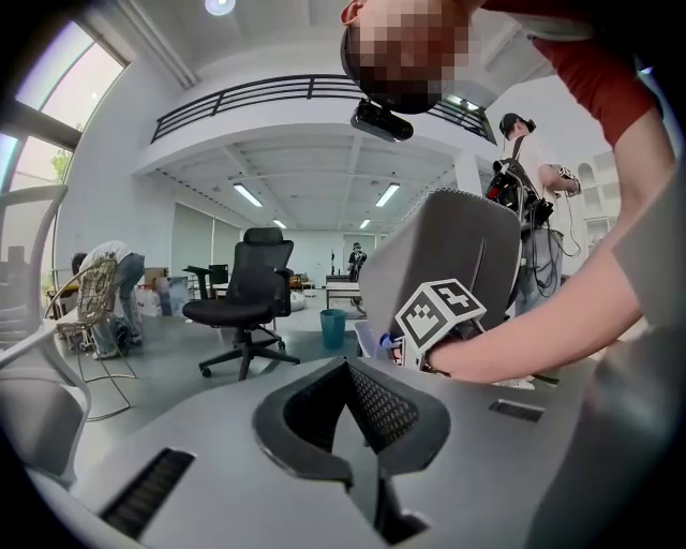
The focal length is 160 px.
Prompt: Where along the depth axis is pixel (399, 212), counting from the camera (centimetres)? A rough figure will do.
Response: 479 centimetres

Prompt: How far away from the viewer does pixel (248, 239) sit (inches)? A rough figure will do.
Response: 51 inches

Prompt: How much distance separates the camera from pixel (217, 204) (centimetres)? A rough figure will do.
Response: 389 centimetres

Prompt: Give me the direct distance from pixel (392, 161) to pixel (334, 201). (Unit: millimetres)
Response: 2258 millimetres

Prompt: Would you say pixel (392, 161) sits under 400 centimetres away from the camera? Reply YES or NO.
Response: YES

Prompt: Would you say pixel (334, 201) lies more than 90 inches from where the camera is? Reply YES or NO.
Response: YES

